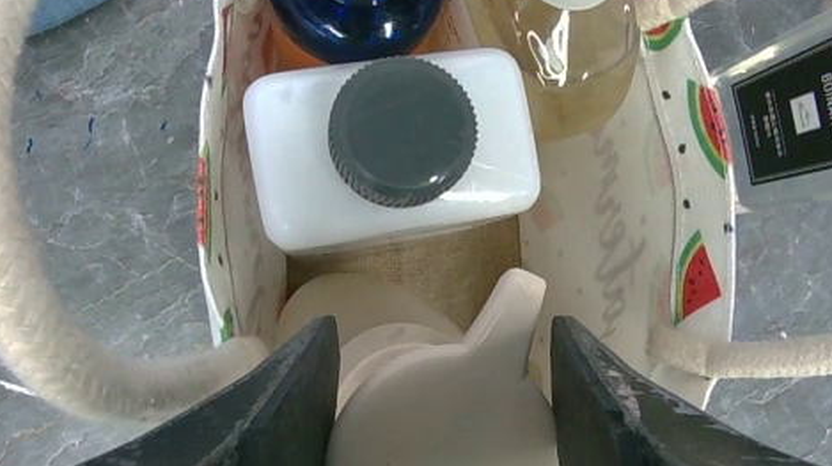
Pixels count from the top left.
The real width of the white bottle at x=401, y=146 is roughly 0.046m.
Along its longest axis, the white bottle at x=401, y=146 measures 0.072m.
Looking at the white bottle at x=401, y=146 and the canvas bag at x=630, y=220, the one further back is the canvas bag.
The white bottle at x=401, y=146 and the canvas bag at x=630, y=220 sit about 0.125m from each other.
